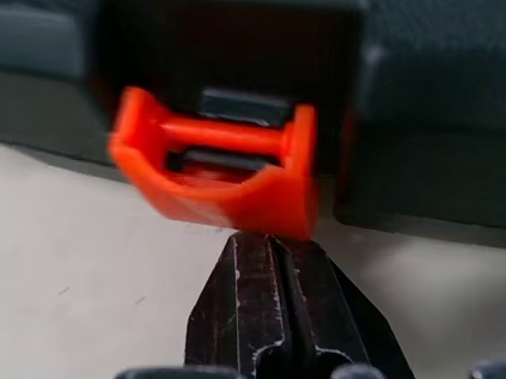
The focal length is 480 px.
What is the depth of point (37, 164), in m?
0.117
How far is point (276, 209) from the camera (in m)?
0.079
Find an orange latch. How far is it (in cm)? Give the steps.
Location: (182, 159)
Edges: (110, 152), (311, 173)
Apparent span = √((311 − 110)² + (173 − 152)²) = 202 px
Real span ≈ 3.0 cm
Depth = focal length × real span / apparent span = 480 × 3.0 / 202 = 7.1 cm
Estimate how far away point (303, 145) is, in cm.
7.0
